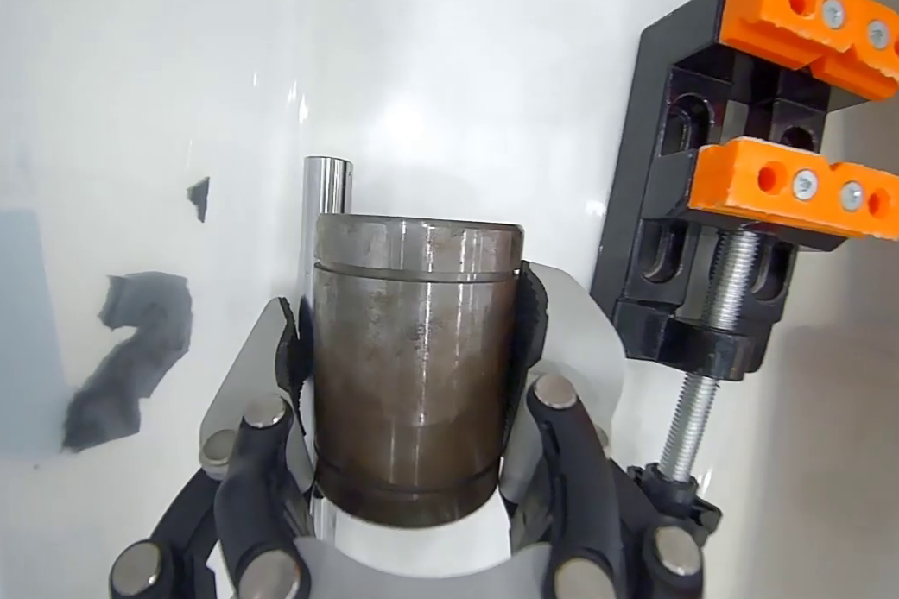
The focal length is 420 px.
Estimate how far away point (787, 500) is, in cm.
15.9
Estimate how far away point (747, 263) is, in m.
0.114
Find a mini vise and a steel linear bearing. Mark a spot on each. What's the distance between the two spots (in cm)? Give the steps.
Mini vise: pixel (755, 209), depth ≈ 9.4 cm
Steel linear bearing: pixel (409, 364), depth ≈ 9.0 cm
Offset in the image plane ≈ 8.8 cm
Depth offset = 9.4 − 9.0 = 0.4 cm
Straight-line distance = √(offset in the image plane² + depth offset²) = √(8.8² + 0.4²) = 8.8 cm
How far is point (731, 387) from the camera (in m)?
0.156
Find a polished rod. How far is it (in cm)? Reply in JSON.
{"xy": [327, 201], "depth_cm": 12.2}
